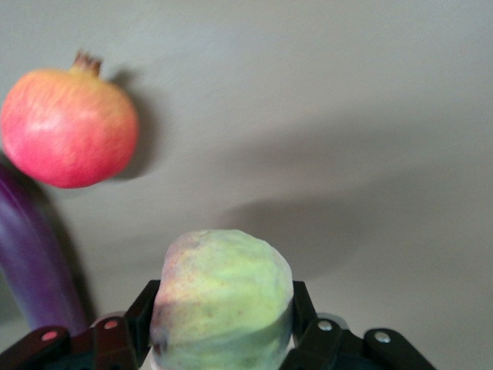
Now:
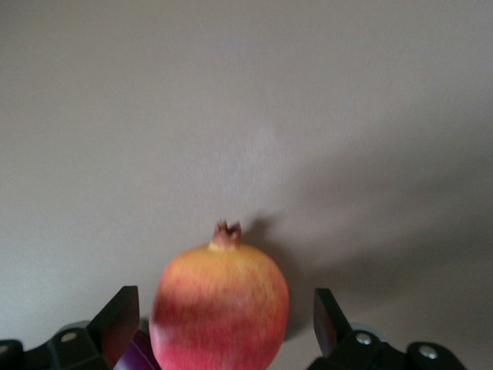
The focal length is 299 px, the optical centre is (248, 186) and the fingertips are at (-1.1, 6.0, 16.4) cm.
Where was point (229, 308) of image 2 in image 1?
[76, 107]
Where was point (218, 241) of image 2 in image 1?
[77, 65]
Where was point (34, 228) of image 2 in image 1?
out of view
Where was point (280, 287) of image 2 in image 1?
[126, 111]
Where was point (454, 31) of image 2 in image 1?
out of view
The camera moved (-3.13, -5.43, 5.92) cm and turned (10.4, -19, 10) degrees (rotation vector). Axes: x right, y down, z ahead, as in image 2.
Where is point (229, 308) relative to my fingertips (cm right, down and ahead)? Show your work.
In image 1: (76, 107)
Lens distortion: small
Without the rotation = (76, 107) rotated by (-10.4, 19, -10) degrees = (188, 188)
Shift in y = 188 - 308 = -120 px
Pixels from centre = 188 - 186 = 2 px
Depth = (focal length * move down - pixels from centre * move ahead) / shift = (299 * (-5.43) - 2 * 5.92) / (-120) = (-1623.57 - 11.84) / (-120) = -1635.41 / (-120) = 13.6 cm
Right of the camera = (x - centre x) * depth / focal length = (229 - 248) * 13.6 / 299 = -0.9 cm
Down from the camera = (y - centre y) * depth / focal length = (308 - 186) * 13.6 / 299 = 5.5 cm
Offset = (right, down, depth) - fingertips = (-0.9, 5.5, 13.6) - (-1.1, 6.0, 16.4) = (0.2, -0.5, -2.8) cm
Between the fingers? maybe
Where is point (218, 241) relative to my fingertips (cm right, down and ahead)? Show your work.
In image 1: (77, 65)
Lens distortion: small
Without the rotation = (77, 65) rotated by (-10.4, 19, -10) degrees = (185, 153)
Shift in y = 153 - 241 = -88 px
Pixels from centre = 153 - 186 = -33 px
Depth = (focal length * move down - pixels from centre * move ahead) / shift = (299 * (-5.43) - (-33) * 5.92) / (-88) = (-1623.57 - (-195.36)) / (-88) = -1428.21 / (-88) = 16.2 cm
Right of the camera = (x - centre x) * depth / focal length = (218 - 248) * 16.2 / 299 = -1.6 cm
Down from the camera = (y - centre y) * depth / focal length = (241 - 186) * 16.2 / 299 = 3.0 cm
Offset = (right, down, depth) - fingertips = (-1.6, 3.0, 16.2) - (-1.1, 6.0, 16.4) = (-0.5, -3.0, -0.2) cm
Between the fingers? no
